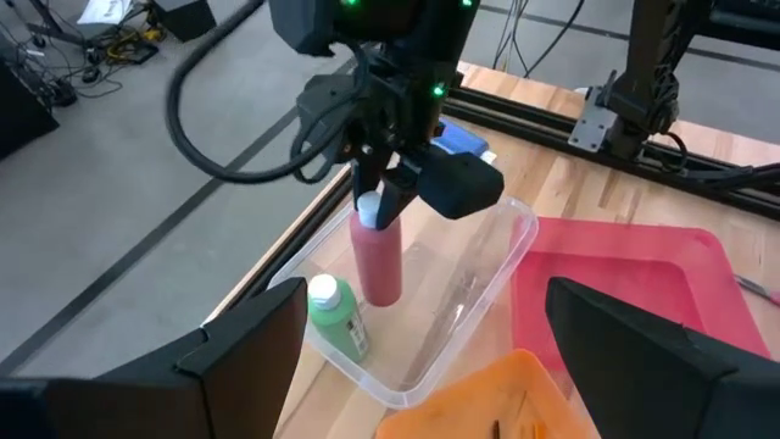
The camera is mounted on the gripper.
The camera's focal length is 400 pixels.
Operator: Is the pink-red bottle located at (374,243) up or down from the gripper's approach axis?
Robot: down
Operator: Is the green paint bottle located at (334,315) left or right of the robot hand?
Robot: left
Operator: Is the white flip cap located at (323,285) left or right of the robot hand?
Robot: left
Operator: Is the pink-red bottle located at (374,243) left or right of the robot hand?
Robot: left
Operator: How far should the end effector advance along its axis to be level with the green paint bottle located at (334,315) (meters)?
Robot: approximately 0.222 meters
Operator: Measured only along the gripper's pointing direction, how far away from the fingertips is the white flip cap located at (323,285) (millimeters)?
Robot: approximately 226 millimeters
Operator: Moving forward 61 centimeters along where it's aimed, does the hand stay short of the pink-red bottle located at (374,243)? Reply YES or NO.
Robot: NO
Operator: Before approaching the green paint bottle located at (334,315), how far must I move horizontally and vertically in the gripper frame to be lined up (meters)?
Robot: left: 0.066 meters, then down: 0.152 meters
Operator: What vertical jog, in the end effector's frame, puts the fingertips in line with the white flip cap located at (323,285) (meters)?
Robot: down: 0.123 meters
